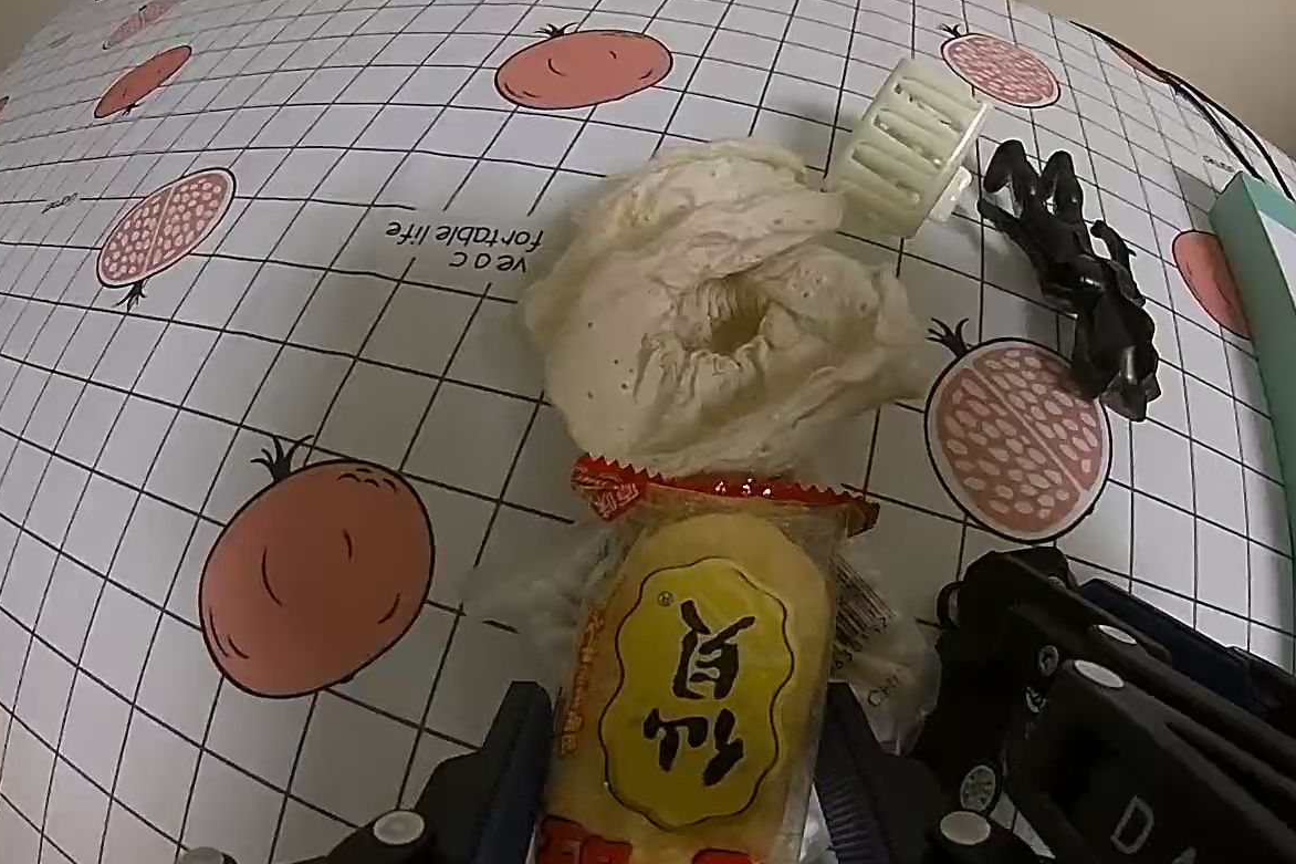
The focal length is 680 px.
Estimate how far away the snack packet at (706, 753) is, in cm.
10.5
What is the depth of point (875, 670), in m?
0.143
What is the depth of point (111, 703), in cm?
14.0
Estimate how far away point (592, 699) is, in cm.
10.2
